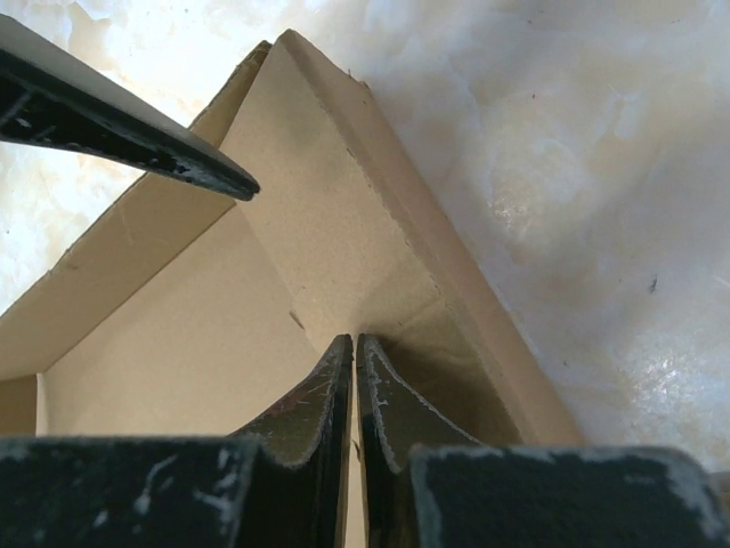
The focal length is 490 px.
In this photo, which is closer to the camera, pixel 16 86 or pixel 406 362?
pixel 16 86

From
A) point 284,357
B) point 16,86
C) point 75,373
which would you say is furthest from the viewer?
point 75,373

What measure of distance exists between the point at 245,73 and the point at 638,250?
0.136 metres

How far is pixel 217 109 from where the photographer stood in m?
0.149

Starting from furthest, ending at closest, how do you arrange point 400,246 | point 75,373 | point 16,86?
point 75,373 → point 400,246 → point 16,86

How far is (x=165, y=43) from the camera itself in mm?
230

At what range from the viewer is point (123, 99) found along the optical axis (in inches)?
3.63

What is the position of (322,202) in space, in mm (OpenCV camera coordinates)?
(-12, -20, 142)

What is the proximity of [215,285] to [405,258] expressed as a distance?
4.98 inches

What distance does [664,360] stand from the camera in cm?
16.2

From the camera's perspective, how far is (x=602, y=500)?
3.1 centimetres

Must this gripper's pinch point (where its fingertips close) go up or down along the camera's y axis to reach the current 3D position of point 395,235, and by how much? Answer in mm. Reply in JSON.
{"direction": "up", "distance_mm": 31}

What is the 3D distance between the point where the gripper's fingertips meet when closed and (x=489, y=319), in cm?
4.2

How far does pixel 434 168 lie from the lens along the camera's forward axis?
0.186 metres

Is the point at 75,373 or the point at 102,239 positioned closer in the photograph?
the point at 102,239

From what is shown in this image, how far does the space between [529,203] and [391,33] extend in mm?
83

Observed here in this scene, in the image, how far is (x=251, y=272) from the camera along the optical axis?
0.218 meters

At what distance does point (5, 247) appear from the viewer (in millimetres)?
298

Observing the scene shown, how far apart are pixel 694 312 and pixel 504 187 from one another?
2.89 inches

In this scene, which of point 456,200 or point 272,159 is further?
point 456,200

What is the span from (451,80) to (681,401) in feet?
0.446

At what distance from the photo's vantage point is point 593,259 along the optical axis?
0.549 ft

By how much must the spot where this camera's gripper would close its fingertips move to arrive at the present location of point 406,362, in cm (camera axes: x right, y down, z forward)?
(1.5, 0.3, -1.0)

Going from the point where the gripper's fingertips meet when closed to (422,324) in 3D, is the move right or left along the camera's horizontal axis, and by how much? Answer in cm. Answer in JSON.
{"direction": "right", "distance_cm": 1.9}

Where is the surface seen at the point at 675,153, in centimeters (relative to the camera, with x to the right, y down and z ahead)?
(9.8, -3.8, 15.4)

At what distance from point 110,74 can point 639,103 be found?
0.238 m

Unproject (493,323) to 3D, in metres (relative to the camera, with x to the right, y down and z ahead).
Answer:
(0.039, 0.015, 0.149)
